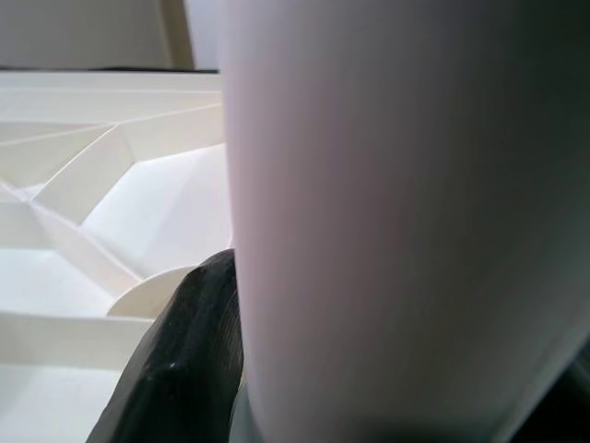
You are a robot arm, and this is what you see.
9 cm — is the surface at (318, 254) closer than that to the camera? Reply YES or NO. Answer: YES
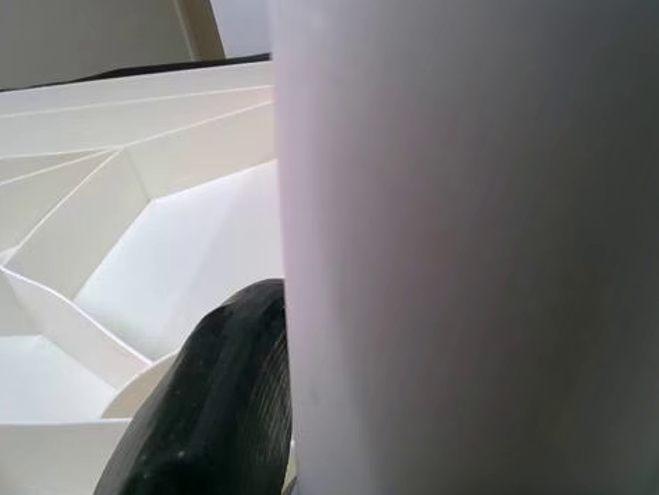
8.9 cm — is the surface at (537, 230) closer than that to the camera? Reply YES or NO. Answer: YES
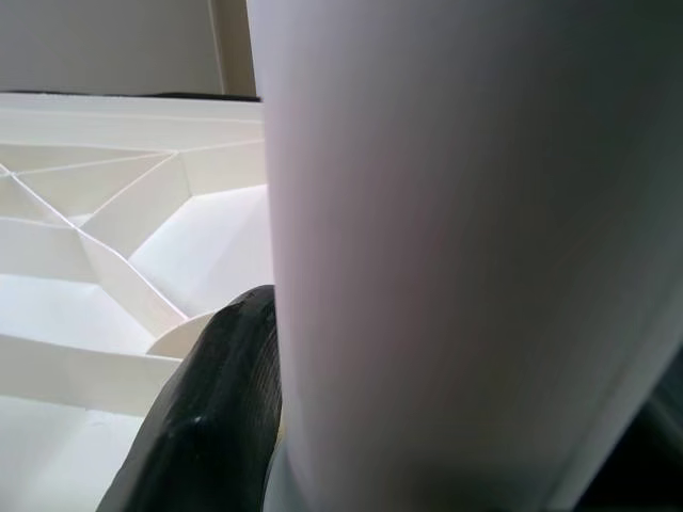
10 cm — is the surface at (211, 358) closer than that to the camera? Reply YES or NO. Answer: YES
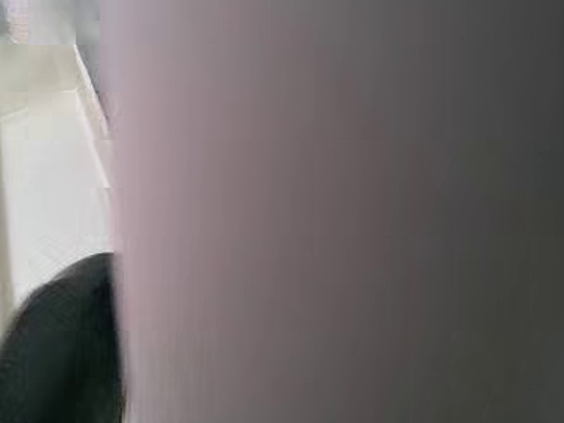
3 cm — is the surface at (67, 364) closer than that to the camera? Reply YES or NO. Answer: NO
